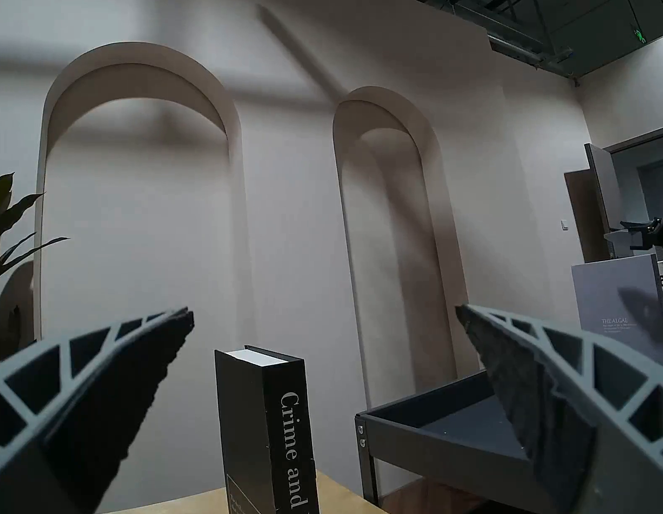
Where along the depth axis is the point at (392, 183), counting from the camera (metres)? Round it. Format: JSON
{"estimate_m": 2.4}
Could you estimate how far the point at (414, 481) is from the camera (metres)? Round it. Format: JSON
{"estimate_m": 2.0}
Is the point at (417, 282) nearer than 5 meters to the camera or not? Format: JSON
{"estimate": true}
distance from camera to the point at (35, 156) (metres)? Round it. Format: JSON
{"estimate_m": 1.3}
